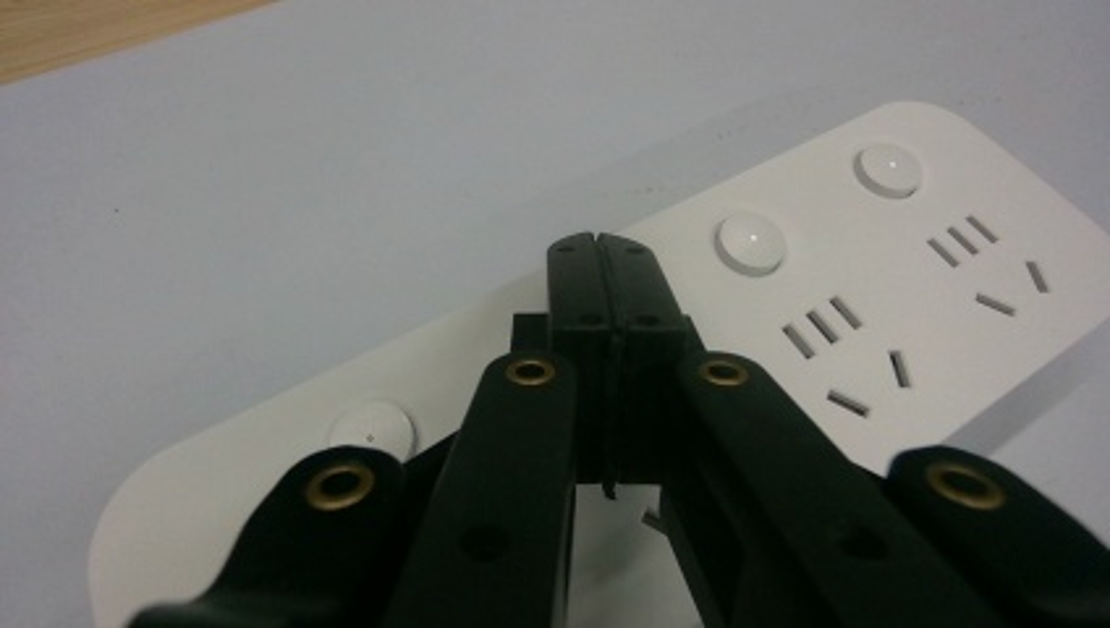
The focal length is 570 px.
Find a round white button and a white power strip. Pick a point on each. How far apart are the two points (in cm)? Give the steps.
Round white button: pixel (750, 236), depth ≈ 12.2 cm
White power strip: pixel (883, 265), depth ≈ 12.1 cm
Gap across the image ≈ 2.9 cm
Depth gap = 12.2 - 12.1 = 0.1 cm
Straight-line distance = √(gap across the image² + depth gap²) = √(2.9² + 0.1²) = 2.9 cm
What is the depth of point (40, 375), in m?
0.134
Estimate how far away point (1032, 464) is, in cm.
13.3
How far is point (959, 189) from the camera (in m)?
0.132
